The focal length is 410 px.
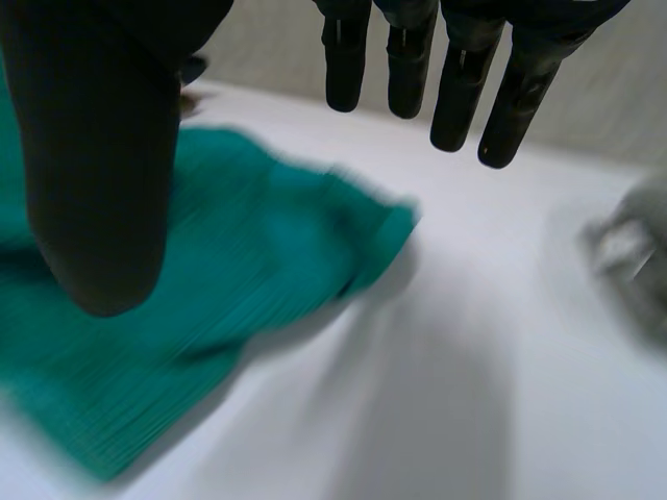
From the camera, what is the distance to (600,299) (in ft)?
0.93

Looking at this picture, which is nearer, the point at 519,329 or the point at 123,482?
the point at 123,482

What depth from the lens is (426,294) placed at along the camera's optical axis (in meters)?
0.27

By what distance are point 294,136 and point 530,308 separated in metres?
0.36

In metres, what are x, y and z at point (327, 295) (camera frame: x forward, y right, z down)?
(0.256, -0.001, 0.030)

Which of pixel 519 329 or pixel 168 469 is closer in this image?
pixel 168 469

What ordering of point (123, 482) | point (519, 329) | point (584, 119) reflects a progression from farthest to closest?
1. point (584, 119)
2. point (519, 329)
3. point (123, 482)

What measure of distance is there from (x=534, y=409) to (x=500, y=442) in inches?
1.17

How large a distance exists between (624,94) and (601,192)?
0.18 metres

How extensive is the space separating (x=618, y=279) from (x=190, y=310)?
0.951 feet

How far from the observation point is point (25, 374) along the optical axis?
0.635 ft

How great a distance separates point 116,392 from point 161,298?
64 millimetres

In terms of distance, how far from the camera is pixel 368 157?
487 mm

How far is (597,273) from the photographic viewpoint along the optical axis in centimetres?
31.1

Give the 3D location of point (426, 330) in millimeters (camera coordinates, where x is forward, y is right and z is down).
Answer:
(243, 57, 50)

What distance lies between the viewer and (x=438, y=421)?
0.629 feet

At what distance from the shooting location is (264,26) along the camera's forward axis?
0.70m

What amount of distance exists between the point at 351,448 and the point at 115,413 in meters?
0.11

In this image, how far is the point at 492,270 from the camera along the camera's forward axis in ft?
0.99

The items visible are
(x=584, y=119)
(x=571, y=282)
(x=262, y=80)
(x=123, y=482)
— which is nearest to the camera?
(x=123, y=482)

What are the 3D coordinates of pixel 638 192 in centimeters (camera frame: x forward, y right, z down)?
(33.9, 25.7, -4.5)

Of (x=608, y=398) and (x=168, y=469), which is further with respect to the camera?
(x=608, y=398)

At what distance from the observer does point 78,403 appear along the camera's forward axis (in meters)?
0.18
